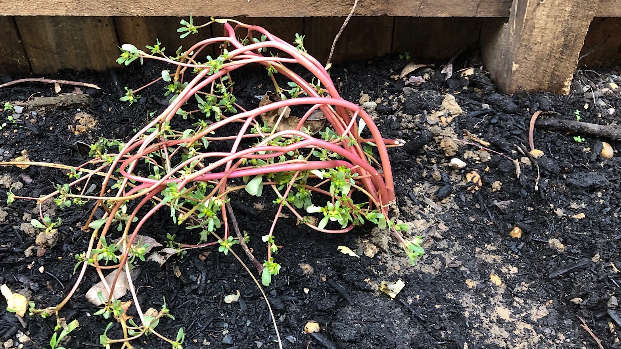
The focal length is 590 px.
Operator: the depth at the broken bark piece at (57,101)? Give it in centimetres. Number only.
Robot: 54.8
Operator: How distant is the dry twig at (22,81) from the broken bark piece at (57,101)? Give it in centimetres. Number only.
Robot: 4.7
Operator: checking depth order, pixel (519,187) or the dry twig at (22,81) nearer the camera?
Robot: pixel (519,187)
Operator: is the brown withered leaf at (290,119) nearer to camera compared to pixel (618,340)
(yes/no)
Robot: no
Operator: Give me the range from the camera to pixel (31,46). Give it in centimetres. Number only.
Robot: 56.9
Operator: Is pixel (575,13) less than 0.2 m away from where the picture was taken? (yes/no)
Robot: no
